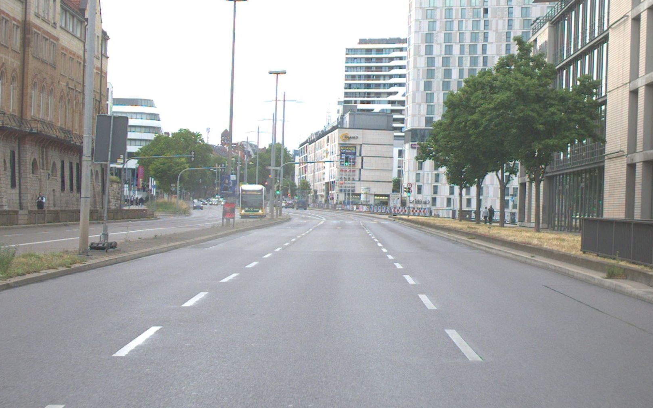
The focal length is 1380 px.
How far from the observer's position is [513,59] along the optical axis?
3152 inches

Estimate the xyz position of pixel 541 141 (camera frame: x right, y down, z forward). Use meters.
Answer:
(10.11, -2.93, 64.98)

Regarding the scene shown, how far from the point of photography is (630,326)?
16.5 metres

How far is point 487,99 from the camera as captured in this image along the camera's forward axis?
78.5 metres

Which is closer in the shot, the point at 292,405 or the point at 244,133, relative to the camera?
the point at 292,405

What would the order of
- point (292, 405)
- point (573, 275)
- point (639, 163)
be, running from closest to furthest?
point (292, 405)
point (573, 275)
point (639, 163)

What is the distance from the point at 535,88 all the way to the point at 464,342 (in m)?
49.6

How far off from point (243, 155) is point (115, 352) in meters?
60.0

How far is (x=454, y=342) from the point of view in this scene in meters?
14.7

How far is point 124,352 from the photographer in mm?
13067

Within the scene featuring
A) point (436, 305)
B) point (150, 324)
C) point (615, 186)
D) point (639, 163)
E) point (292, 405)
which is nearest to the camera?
point (292, 405)

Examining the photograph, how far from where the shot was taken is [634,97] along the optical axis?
7155 cm

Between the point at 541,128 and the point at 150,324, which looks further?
the point at 541,128

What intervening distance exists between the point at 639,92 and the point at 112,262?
149 feet

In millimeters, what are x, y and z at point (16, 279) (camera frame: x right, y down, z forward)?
(-5061, 1227, 22547)

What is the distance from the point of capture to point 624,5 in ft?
245

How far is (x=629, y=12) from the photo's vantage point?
243 feet

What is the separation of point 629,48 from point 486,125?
30.5ft

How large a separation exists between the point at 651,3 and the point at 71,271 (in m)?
49.7

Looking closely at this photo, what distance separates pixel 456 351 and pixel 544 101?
53187 mm

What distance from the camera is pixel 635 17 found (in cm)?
7199

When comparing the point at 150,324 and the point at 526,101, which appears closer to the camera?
the point at 150,324

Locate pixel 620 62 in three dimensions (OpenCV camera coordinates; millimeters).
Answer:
(16094, -7690, 75504)
